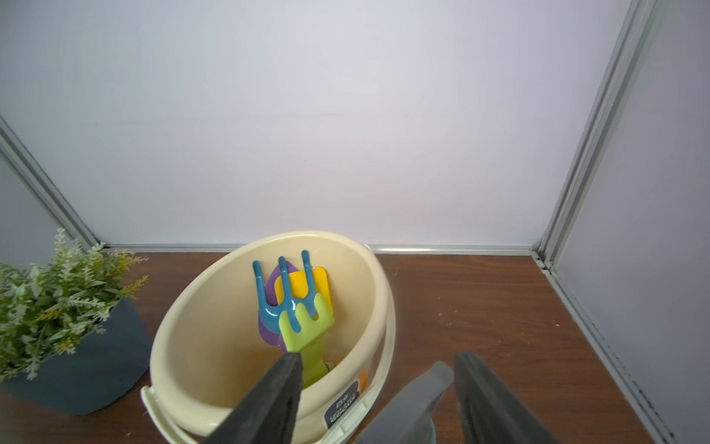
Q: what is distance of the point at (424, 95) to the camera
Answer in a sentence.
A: It's about 451 millimeters away.
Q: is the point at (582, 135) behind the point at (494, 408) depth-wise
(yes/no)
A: yes
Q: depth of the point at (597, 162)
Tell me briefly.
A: 453 millimeters or so.
